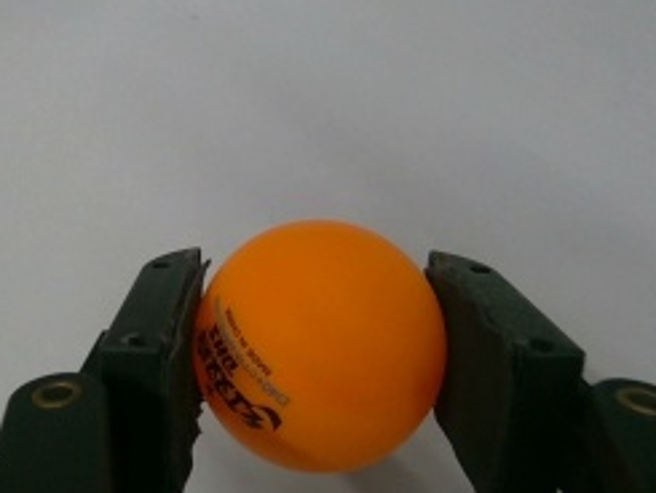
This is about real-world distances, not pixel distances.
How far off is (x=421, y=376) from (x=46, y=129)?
0.480ft

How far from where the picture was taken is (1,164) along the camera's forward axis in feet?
0.546

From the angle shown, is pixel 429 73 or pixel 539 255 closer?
pixel 539 255

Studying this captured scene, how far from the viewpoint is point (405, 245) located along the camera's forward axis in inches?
6.12

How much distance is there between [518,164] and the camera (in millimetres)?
166

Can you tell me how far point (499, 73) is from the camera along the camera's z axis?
0.589 feet

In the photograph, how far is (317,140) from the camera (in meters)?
0.169

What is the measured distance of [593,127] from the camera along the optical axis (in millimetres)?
171

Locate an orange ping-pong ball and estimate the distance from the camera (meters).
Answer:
(319, 344), 0.068 meters

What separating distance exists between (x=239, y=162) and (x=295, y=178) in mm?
17

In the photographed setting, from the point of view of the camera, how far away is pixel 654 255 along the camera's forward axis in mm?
154

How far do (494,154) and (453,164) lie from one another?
0.012 m

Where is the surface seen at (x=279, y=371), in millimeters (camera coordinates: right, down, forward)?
(-6, 15, 68)

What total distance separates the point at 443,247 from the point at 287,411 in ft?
0.308

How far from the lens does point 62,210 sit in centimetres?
15.9

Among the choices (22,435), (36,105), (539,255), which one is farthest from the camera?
(36,105)

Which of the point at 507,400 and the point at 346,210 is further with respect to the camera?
the point at 346,210

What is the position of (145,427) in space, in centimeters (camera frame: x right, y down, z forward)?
(-2.2, 2.2, 6.7)
